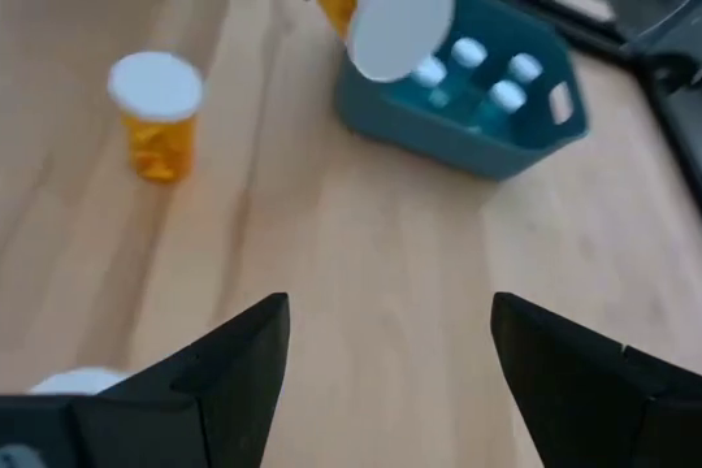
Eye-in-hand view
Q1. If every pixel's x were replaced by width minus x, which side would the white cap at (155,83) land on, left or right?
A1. right

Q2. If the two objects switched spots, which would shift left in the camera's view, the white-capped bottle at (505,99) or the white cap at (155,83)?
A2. the white-capped bottle

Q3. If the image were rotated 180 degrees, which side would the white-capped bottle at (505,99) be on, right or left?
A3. left

